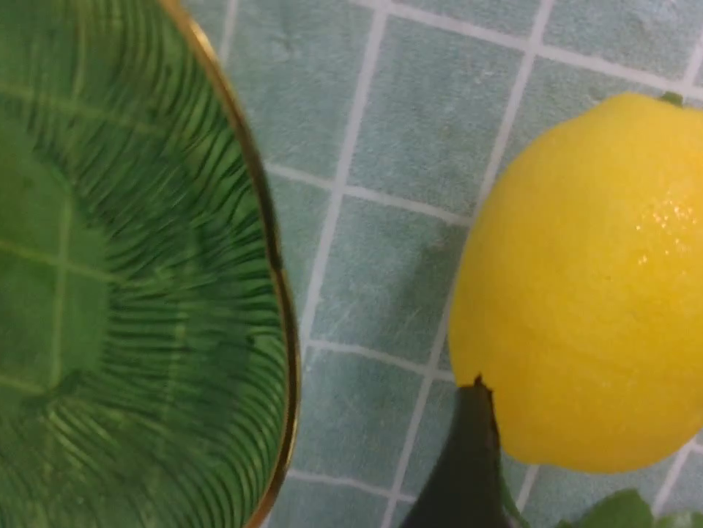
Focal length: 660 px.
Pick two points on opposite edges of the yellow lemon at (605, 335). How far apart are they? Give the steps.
Physical span ≈ 8.1 cm
Endpoints: (585, 471), (642, 95)
Span in the image = √((642 − 585)² + (471 − 95)²) = 380 px
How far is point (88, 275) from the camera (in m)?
0.214
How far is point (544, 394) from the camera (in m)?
0.135
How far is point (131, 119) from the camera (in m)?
0.192
